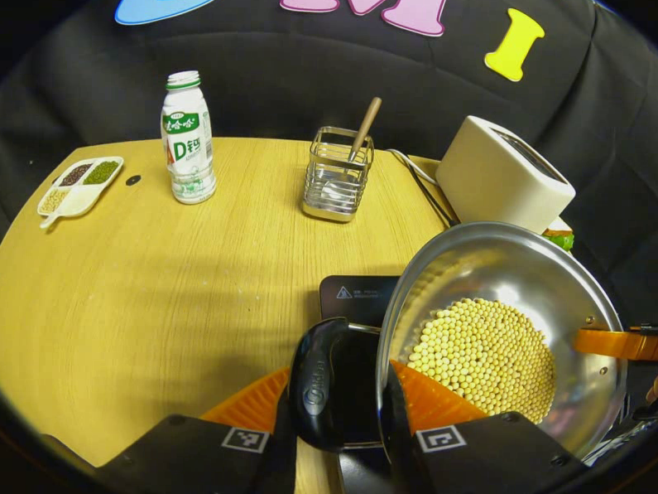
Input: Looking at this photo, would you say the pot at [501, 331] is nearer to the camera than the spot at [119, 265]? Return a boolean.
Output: true
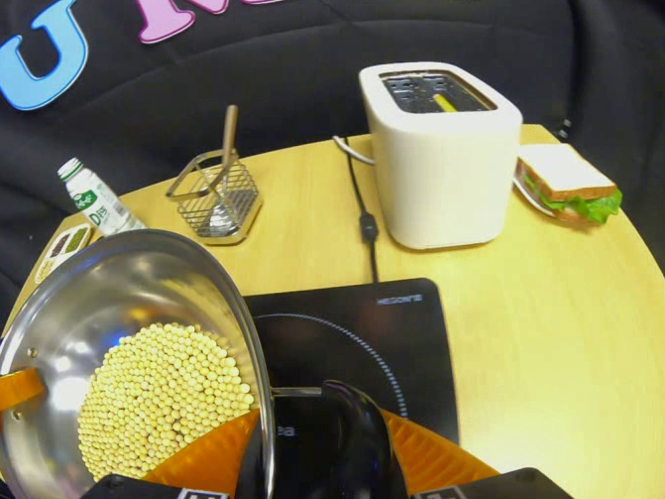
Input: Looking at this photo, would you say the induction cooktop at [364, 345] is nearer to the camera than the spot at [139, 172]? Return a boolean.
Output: true
